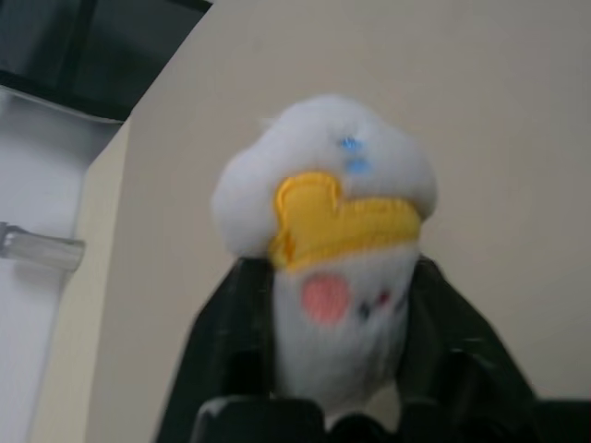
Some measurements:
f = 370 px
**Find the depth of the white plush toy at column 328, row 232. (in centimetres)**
About 7 centimetres.

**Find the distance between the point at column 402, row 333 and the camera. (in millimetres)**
About 71 millimetres.

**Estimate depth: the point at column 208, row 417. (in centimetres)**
About 6 centimetres.

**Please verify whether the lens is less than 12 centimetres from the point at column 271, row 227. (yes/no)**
Yes.

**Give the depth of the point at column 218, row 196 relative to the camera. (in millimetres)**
About 82 millimetres.

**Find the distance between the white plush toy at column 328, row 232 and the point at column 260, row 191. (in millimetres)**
About 17 millimetres.

